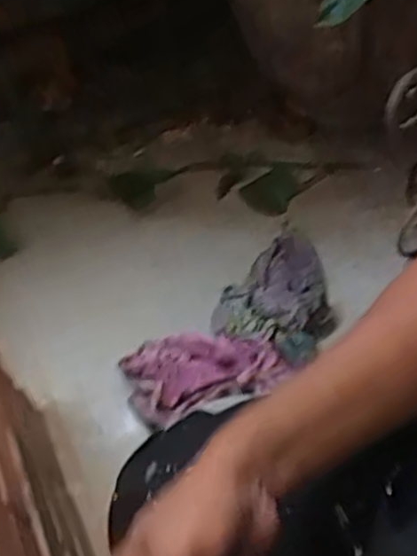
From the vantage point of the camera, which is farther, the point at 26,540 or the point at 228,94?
the point at 228,94

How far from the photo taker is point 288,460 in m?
0.39

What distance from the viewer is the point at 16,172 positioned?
111.6cm

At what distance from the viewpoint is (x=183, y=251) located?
1006 mm

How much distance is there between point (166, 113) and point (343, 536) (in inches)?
31.86

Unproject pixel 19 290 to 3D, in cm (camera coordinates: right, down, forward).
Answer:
(-26.3, 1.9, 98.2)

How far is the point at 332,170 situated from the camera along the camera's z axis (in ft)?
3.29

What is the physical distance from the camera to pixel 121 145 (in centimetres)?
108.2

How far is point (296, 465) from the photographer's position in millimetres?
394

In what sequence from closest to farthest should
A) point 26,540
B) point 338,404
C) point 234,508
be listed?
1. point 234,508
2. point 338,404
3. point 26,540

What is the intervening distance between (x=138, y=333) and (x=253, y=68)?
1.557ft

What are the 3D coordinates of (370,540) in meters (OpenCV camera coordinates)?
(0.105, 0.171, 0.426)

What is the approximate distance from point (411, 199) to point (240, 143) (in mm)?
277

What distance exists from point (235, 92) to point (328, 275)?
1.312 ft

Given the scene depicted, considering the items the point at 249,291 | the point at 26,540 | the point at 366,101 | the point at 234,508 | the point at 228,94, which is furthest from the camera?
the point at 228,94

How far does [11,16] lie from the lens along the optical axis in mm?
1077

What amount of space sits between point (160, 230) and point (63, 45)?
391mm

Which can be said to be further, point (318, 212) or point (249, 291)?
point (318, 212)

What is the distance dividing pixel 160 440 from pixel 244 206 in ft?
1.65

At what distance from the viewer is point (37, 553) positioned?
57.7 cm

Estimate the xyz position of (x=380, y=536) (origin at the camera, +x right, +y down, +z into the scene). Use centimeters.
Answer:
(11.1, 16.7, 42.3)

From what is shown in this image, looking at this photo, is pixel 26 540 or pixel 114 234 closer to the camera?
pixel 26 540

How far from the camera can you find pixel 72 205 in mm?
1067
